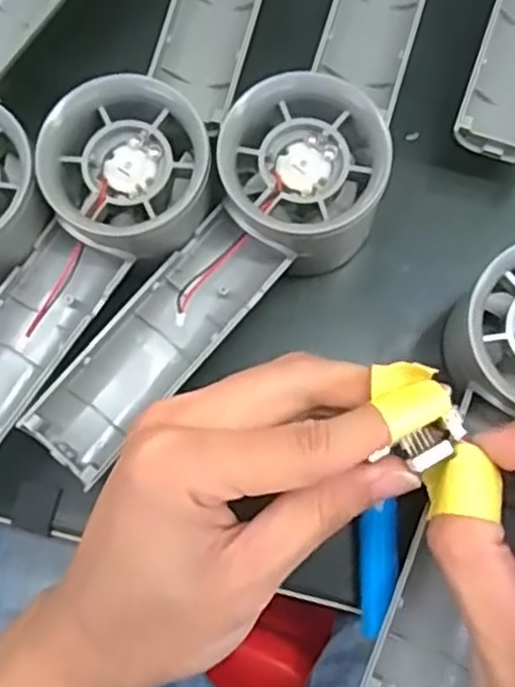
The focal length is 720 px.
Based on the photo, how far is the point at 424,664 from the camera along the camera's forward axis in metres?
0.24

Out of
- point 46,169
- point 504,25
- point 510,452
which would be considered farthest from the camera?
point 504,25

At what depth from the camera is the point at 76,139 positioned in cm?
24.9

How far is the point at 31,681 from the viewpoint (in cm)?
23.0

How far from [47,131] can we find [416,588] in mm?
198

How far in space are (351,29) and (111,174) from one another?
11.4 centimetres

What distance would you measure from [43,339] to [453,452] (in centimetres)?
14.9

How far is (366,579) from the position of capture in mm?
253

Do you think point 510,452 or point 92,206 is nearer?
point 510,452

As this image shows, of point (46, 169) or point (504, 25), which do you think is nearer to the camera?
point (46, 169)

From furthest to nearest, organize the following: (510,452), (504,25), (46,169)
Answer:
(504,25) → (46,169) → (510,452)

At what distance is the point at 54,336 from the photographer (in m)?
0.26

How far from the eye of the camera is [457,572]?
0.20 metres

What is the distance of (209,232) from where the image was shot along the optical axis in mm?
262

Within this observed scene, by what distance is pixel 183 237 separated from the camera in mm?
259

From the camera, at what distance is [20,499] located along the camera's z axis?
0.896 ft

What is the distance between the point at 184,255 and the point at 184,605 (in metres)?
0.12

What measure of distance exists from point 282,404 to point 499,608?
3.32 inches

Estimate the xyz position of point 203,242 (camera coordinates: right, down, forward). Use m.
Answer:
(-0.020, -0.037, 0.262)

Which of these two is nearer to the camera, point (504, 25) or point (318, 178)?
point (318, 178)

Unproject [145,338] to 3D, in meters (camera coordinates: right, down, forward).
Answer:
(-0.040, -0.002, 0.259)

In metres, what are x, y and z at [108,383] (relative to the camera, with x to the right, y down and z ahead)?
(-0.053, 0.014, 0.258)

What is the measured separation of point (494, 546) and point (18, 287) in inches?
7.20
